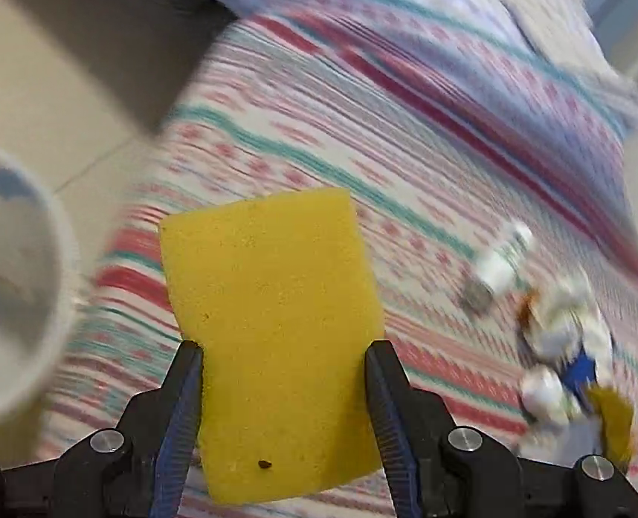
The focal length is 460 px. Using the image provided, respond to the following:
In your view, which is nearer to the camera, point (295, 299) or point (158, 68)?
point (295, 299)

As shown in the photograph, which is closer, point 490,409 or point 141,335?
point 141,335

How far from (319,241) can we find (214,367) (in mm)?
46

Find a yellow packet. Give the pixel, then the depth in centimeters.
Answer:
(614,422), 36.0 centimeters

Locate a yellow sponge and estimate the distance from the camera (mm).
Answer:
[272,330], 121 mm

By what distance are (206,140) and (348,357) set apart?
0.24 meters

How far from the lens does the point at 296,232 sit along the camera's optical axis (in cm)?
13.2

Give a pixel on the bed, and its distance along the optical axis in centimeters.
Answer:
(377, 122), 41.6 centimeters

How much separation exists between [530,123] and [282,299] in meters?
0.42

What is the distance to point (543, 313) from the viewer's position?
35.8 cm

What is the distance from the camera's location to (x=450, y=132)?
0.48m

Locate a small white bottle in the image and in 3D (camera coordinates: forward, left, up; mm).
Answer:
(500, 256), at (369, -155, 1)

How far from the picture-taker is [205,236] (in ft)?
0.42

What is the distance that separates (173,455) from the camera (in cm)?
8.3

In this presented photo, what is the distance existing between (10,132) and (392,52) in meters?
0.55

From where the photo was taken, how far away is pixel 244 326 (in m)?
0.12

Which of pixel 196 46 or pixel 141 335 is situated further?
pixel 196 46

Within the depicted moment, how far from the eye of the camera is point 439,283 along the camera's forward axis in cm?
36.0

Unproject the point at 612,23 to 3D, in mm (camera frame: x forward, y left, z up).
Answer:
(2662, -2327, 1779)

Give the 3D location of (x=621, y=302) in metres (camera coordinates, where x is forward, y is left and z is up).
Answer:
(0.549, -0.434, -0.067)

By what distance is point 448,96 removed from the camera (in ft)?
1.44
